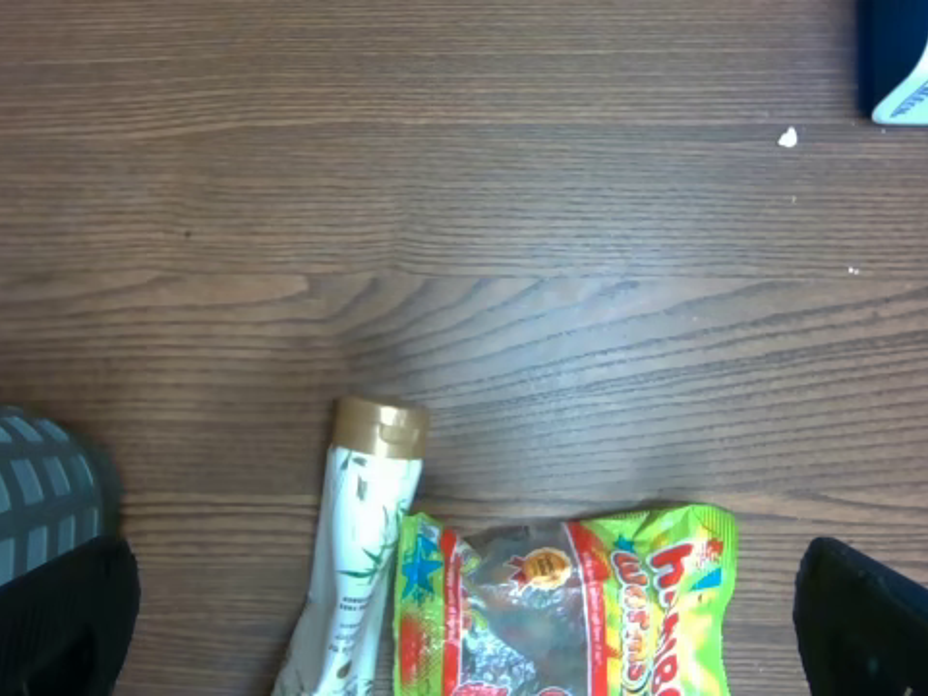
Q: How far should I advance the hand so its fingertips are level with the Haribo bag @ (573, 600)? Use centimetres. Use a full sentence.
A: The axial distance from the jaws to the Haribo bag @ (573, 600) is 14.9 centimetres.
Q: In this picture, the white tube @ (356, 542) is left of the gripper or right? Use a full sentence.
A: With the gripper as reference, the white tube @ (356, 542) sits to the left.
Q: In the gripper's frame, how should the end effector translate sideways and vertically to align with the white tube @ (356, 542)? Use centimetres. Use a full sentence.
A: Aligning the claw with the white tube @ (356, 542) in the gripper's own frame takes 4.8 centimetres to the left and 14.0 centimetres down.
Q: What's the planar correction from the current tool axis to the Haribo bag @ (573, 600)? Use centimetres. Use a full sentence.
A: The alignment correction needed for the Haribo bag @ (573, 600) in the end effector's frame is 5.5 centimetres to the right and 17.1 centimetres down.
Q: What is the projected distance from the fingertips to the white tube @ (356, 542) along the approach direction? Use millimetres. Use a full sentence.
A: The axial distance from the jaws to the white tube @ (356, 542) is 155 millimetres.
